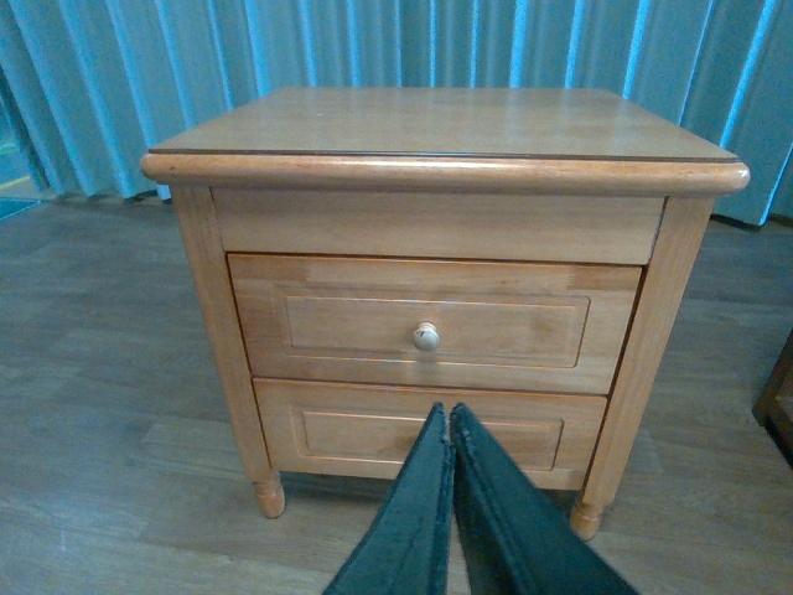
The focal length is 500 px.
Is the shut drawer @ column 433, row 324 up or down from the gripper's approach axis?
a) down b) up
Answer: a
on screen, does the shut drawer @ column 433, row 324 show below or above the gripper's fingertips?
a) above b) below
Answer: a
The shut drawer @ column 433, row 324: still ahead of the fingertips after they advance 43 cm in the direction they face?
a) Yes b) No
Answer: b
